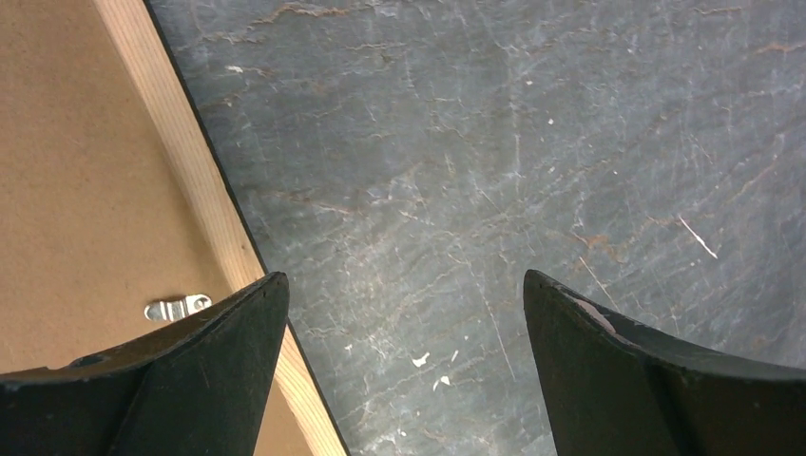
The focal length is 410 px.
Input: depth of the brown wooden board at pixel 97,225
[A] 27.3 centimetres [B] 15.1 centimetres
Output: [B] 15.1 centimetres
